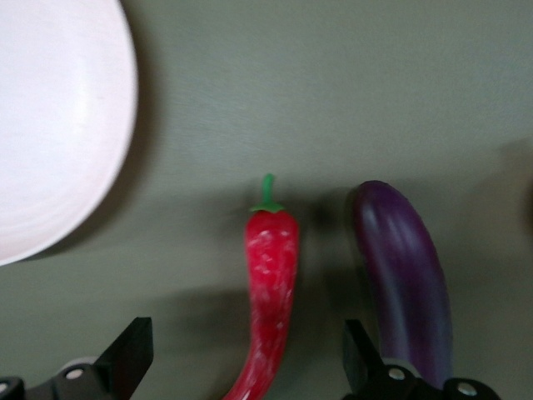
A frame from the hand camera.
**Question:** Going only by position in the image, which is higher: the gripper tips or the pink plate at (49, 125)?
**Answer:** The pink plate at (49, 125)

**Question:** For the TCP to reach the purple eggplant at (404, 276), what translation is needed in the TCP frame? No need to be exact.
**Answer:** 3 inches to the right; 1 inch up; 0 inches forward

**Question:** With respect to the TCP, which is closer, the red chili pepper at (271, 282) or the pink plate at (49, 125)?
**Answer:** The red chili pepper

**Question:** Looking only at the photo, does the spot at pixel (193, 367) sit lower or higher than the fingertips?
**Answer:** Lower

